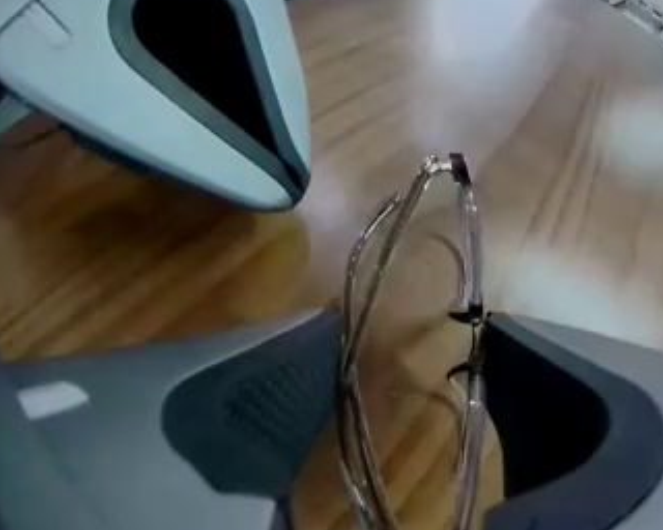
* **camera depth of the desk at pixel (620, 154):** 7 in
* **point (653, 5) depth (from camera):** 70 in
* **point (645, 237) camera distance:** 6 in
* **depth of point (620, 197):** 6 in
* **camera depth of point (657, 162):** 7 in
